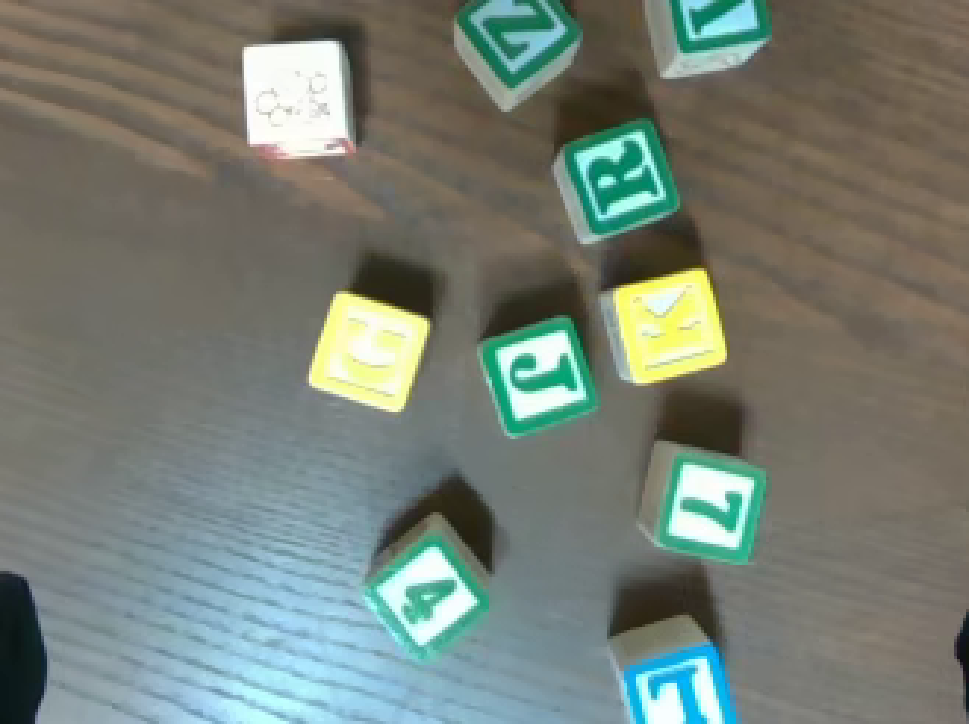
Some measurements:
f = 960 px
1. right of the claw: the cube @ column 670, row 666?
yes
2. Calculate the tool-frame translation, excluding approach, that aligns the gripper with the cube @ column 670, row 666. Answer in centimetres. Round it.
right 5 centimetres, down 16 centimetres
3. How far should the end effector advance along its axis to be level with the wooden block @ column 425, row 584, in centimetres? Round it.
15 centimetres
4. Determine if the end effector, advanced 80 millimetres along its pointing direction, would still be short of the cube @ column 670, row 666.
yes
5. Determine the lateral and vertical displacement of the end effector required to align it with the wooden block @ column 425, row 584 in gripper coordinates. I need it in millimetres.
left 20 millimetres, down 132 millimetres
